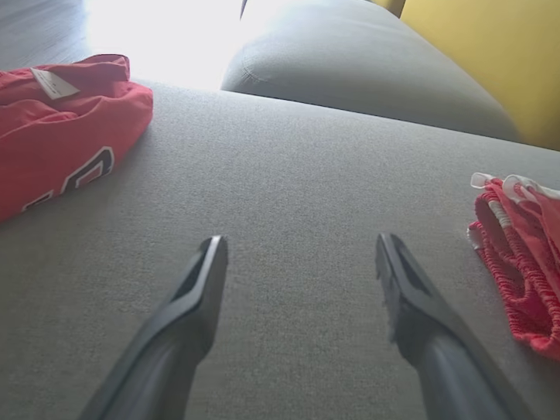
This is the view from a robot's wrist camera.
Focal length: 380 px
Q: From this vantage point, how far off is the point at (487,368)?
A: 6.4 centimetres
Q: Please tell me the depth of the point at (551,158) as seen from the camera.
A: 44.1 centimetres
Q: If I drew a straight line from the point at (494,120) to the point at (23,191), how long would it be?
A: 72.3 centimetres
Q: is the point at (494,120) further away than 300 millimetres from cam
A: Yes
